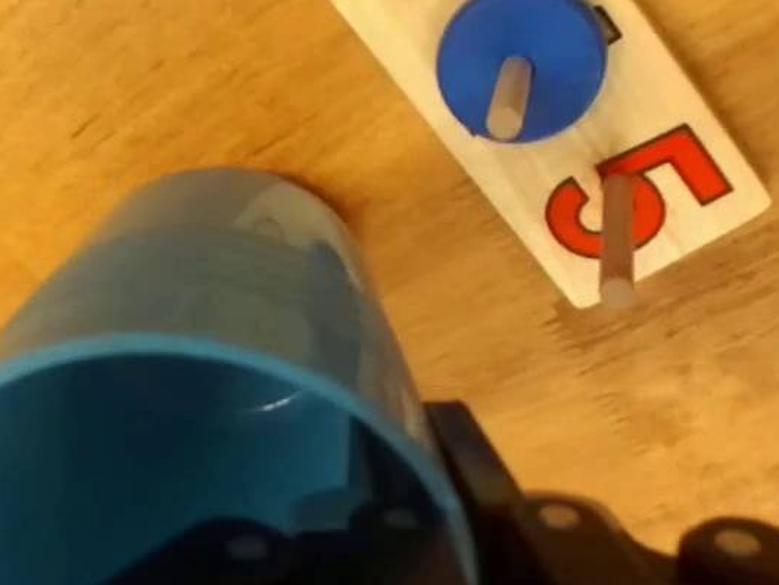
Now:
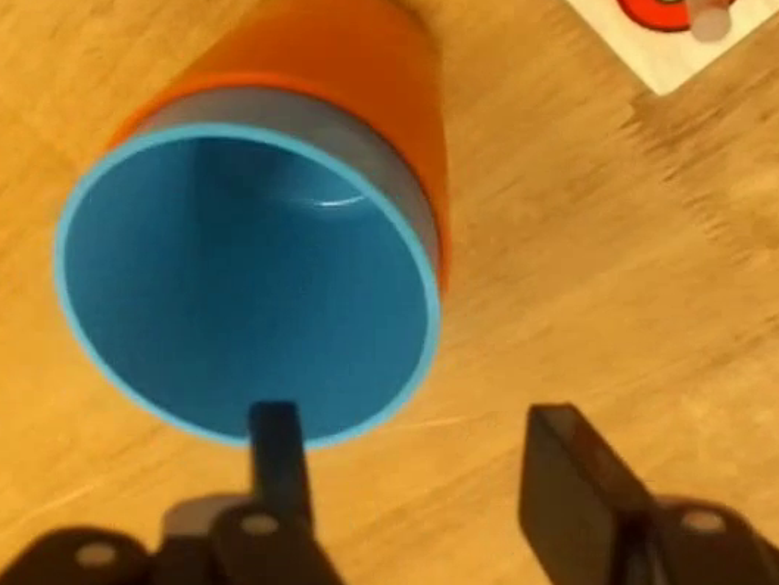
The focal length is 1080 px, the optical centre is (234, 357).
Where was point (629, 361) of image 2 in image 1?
hidden
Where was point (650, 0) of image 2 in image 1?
[576, 229]
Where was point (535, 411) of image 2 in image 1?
moved
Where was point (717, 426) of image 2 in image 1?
out of view
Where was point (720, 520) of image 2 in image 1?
on the gripper
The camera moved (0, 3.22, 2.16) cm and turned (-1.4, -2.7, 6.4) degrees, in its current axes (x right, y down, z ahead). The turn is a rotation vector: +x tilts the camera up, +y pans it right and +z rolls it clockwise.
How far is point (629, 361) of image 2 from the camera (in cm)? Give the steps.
Match in image 1: hidden, so can't triangulate
Estimated depth ≈ 32.0 cm
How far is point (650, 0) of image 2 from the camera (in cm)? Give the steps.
Match in image 1: (576, 229)
Lens distortion: small
Without the rotation = (576, 229) rotated by (1.4, 2.7, -6.4) degrees = (616, 159)
Disparity in y = 159 − 0 = 159 px
Pixels from centre = 159 − 357 = -198 px
Depth = (focal length × move down − pixels from centre × move ahead) ÷ disparity = (1080 × 3.22 − (-198) × 2.16) ÷ 159 = (3477.6 − (-427.68)) ÷ 159 = 3905.28 ÷ 159 = 24.6 cm
